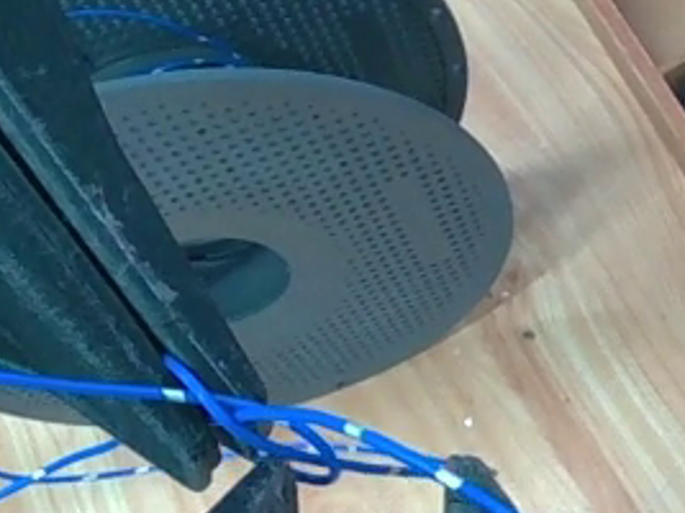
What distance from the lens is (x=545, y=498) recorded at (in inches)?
14.87

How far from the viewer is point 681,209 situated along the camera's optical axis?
399mm

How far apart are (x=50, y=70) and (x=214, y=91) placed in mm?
142

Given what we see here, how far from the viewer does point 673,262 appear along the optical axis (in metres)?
0.39

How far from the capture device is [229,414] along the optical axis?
137 millimetres

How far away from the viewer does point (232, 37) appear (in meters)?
0.35

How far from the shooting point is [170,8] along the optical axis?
1.079 feet

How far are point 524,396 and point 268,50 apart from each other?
15.2 cm

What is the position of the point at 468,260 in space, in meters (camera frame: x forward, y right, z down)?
(0.364, 0.042, 0.002)

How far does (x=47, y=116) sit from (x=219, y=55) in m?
0.22

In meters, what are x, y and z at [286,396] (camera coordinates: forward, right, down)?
(0.426, -0.021, 0.054)

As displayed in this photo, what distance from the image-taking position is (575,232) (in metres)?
0.41

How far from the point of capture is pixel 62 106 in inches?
5.18

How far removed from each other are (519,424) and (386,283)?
0.250 ft

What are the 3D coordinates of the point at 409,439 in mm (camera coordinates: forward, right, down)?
(411, 26, 69)

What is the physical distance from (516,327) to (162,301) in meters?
0.29

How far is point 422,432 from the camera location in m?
0.41
